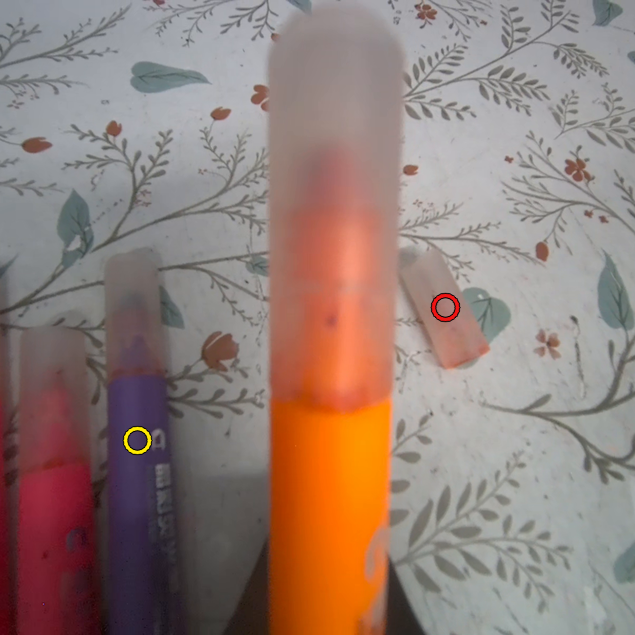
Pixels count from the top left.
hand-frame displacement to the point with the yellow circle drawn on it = left by 5 centimeters, up by 2 centimeters, forward by 1 centimeter
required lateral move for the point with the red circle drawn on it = right
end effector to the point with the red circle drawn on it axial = 5 centimeters
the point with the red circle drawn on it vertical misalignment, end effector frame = up by 4 centimeters
